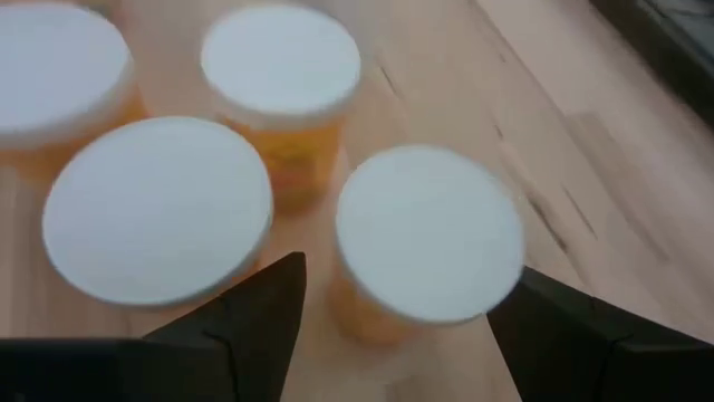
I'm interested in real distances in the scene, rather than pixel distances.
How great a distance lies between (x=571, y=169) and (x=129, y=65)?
0.649 feet

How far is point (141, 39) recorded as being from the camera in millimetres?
183

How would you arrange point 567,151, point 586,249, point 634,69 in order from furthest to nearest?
1. point 634,69
2. point 567,151
3. point 586,249

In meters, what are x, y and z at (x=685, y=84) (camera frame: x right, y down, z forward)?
(0.212, -0.076, 0.232)

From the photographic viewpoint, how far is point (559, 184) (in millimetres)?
182

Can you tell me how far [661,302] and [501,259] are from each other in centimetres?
13.2

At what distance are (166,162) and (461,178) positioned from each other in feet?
0.232

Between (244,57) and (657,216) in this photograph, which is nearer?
(244,57)

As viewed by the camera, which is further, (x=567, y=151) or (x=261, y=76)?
(x=567, y=151)

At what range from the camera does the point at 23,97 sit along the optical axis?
82 mm

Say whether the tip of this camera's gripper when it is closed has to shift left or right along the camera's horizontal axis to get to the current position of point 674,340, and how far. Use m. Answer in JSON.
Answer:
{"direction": "right", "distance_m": 0.040}

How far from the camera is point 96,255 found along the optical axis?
0.234 ft

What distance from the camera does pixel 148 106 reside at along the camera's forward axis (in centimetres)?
16.5

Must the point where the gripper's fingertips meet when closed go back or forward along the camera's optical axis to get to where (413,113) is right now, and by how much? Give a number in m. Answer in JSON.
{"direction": "forward", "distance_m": 0.080}

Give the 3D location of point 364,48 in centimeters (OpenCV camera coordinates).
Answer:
(0.4, -8.8, 20.7)

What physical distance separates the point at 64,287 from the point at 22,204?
39 millimetres

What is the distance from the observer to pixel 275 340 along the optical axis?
7.9 centimetres

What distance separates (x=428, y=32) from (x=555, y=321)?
20.0 cm

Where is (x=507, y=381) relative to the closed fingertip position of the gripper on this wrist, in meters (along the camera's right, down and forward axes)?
(0.045, 0.048, 0.024)

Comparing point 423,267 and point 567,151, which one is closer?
point 423,267

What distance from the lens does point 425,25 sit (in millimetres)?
226

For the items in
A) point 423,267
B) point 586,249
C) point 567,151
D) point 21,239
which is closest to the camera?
point 423,267

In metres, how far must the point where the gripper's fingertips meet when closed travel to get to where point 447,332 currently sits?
0.050

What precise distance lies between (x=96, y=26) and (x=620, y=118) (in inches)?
10.11

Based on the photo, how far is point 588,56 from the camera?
0.239 metres

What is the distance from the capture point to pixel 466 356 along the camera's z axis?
0.136 metres

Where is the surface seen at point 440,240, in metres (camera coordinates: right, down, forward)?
(0.019, 0.009, 0.083)
